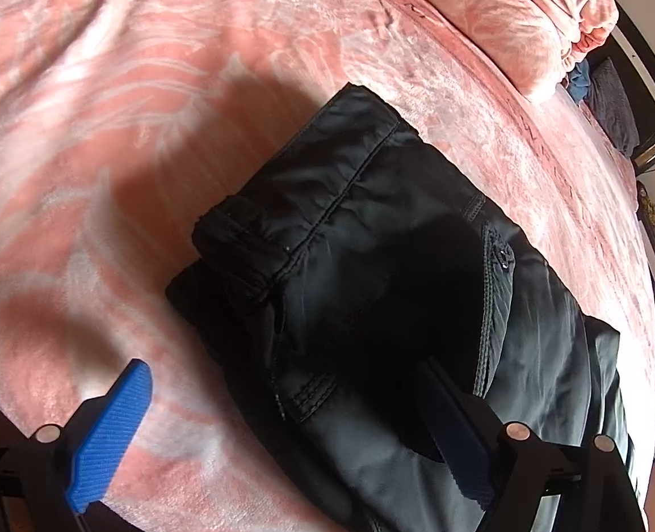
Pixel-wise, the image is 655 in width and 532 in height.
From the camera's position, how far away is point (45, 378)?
9.5 centimetres

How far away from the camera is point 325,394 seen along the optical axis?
112mm

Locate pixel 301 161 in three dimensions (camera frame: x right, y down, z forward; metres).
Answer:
(-0.011, -0.046, 0.150)

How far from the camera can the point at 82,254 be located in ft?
0.390

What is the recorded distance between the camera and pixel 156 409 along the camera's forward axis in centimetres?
11.3

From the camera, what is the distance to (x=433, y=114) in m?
0.289

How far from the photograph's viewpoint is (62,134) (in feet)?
0.416

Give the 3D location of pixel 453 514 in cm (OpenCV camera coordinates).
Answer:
(5.9, 10.6, 11.5)

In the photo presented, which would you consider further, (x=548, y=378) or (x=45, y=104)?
(x=548, y=378)

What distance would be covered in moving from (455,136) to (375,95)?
0.468ft

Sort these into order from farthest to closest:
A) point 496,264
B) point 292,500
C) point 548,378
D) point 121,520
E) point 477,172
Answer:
point 477,172 > point 548,378 > point 496,264 > point 292,500 > point 121,520

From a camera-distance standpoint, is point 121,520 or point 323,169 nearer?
point 121,520

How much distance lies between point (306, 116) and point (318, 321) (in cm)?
14.4

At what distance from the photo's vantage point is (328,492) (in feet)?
0.375

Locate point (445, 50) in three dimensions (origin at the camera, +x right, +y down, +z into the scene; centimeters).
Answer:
(17.2, -29.1, 39.2)

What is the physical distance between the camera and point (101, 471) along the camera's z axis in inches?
2.44

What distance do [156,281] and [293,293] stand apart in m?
0.061

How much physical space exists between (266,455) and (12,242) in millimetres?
142

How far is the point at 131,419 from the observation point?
85mm

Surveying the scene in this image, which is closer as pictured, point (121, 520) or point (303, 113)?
point (121, 520)

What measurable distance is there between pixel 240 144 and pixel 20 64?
16.3 centimetres

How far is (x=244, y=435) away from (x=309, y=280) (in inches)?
2.69

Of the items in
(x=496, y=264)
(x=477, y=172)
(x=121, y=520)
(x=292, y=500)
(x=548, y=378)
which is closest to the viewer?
(x=121, y=520)
